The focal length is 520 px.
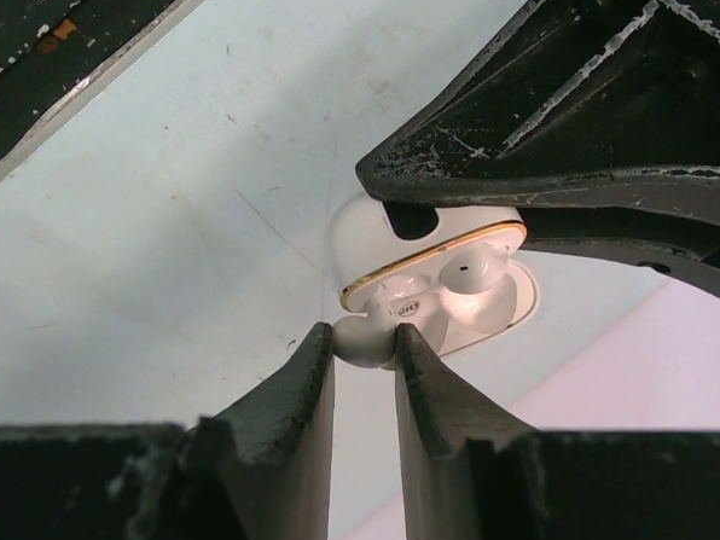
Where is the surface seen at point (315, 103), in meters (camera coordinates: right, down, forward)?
(-0.027, -0.102, 0.318)

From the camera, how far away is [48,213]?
11.26 inches

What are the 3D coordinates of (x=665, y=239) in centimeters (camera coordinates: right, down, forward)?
(8.2, -0.8, 13.8)

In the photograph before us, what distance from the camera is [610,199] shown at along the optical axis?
0.120 meters

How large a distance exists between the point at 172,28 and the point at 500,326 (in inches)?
8.64

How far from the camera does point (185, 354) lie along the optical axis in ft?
1.319

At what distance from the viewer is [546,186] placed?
0.121m

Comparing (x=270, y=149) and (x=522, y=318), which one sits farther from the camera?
(x=270, y=149)

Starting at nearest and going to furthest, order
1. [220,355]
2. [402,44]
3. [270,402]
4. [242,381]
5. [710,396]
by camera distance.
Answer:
1. [270,402]
2. [402,44]
3. [220,355]
4. [242,381]
5. [710,396]

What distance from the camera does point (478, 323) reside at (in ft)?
0.482

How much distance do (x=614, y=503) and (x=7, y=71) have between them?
0.297 meters

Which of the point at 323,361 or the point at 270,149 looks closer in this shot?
the point at 323,361

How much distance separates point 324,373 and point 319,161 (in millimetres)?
248

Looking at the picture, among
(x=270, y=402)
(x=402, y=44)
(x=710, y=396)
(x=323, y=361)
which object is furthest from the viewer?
(x=710, y=396)

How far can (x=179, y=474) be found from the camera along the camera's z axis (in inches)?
1.60

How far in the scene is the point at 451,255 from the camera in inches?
5.27

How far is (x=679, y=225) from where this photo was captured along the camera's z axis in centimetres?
13.8

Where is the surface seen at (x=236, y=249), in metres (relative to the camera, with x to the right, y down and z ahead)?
(-0.085, -0.014, 0.361)

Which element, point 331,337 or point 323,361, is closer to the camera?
point 323,361

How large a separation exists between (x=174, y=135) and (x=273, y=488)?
0.268 m

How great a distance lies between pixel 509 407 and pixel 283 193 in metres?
0.593

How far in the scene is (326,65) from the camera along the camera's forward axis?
306 mm
